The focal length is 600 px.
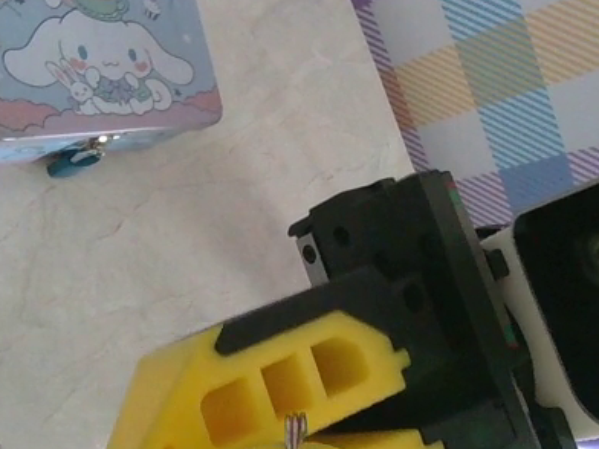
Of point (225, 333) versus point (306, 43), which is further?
point (306, 43)

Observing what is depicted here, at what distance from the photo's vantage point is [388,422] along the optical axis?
0.137m

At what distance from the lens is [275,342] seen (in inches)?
4.53

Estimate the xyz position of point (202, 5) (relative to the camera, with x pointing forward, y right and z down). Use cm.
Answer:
(53.2, -8.5, -19.2)

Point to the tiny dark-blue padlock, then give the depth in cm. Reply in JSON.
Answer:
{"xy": [80, 162], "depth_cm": 37.4}

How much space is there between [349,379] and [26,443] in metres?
0.297

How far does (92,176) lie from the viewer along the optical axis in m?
0.413

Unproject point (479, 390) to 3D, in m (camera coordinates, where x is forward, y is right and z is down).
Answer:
(0.130, 0.039, 0.036)

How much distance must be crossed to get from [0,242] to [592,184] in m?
0.342

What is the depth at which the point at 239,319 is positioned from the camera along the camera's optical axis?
115 mm

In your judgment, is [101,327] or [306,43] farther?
[306,43]

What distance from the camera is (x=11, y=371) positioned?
345 mm

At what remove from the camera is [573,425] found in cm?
13.8

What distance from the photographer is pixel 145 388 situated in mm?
119

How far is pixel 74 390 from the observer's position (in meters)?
0.373

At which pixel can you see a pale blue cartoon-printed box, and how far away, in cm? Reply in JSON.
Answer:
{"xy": [58, 26], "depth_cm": 32.7}

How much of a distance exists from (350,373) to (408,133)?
0.762 metres

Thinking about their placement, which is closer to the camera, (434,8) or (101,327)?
(101,327)

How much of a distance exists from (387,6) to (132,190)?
502 millimetres
